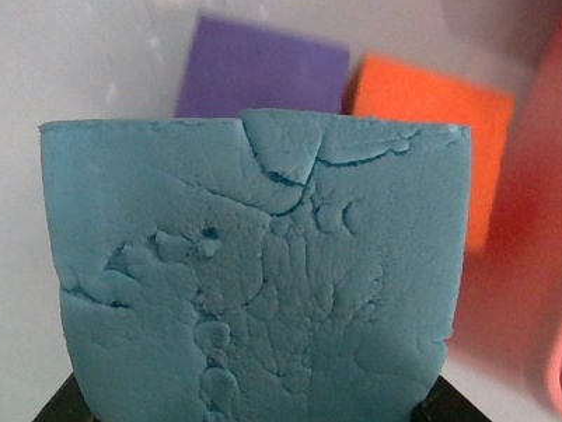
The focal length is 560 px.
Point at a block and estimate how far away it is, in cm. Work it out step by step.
Location: (259, 262)
Edge pixels: (63, 327), (449, 327)
Span in pixels = 449 − 63 = 386 px
Physical span ≈ 5.3 cm
Distance from the camera = focal length × physical span ÷ span in pixels = 560 × 5.3 ÷ 386 = 7.7 cm
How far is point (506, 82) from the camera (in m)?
0.250
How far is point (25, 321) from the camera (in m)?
0.250
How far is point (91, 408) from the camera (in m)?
0.077
